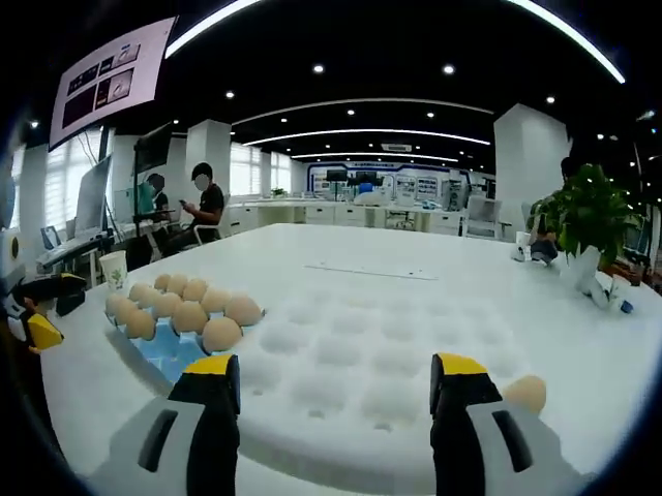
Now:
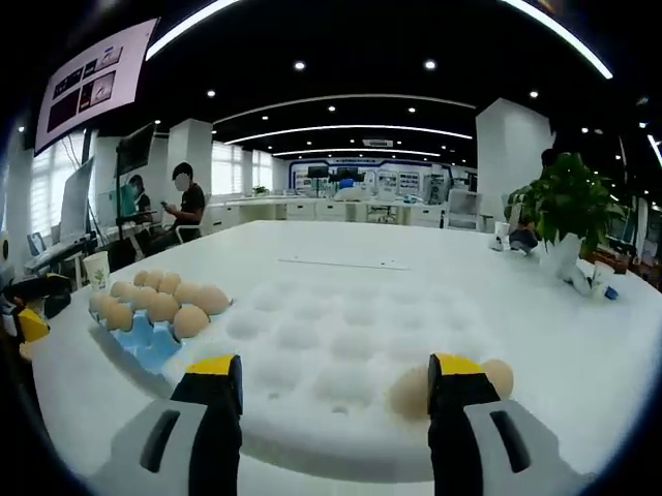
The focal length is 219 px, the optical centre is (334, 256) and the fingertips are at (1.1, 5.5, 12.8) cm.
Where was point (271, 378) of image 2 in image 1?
[311, 395]
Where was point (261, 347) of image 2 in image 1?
[301, 363]
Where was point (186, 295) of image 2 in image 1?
[215, 303]
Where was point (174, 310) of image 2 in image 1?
[202, 320]
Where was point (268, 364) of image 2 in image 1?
[308, 380]
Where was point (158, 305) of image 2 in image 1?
[184, 313]
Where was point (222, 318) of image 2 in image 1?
[256, 331]
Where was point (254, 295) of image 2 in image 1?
[287, 305]
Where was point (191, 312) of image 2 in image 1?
[222, 324]
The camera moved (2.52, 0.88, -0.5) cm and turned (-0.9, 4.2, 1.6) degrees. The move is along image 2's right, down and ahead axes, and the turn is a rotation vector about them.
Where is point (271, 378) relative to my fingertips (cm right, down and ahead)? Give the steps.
Match in image 1: (311, 395)
Lens distortion: too large to triangulate
Depth by eye: about 13.9 cm
Right of the camera: about -4.7 cm
Down from the camera: about 9.1 cm
From the fingertips = (right, down, depth) - fingertips = (-4.7, 9.1, 13.9) - (1.1, 5.5, 12.8) = (-5.8, 3.6, 1.1) cm
Is that point where the fingertips would close? no
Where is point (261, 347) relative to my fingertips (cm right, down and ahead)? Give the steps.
Match in image 1: (301, 363)
Lens distortion: too large to triangulate
Depth by eye: about 16.8 cm
Right of the camera: about -6.3 cm
Down from the camera: about 7.8 cm
From the fingertips = (right, down, depth) - fingertips = (-6.3, 7.8, 16.8) - (1.1, 5.5, 12.8) = (-7.4, 2.3, 4.0) cm
Is that point where the fingertips would close? no
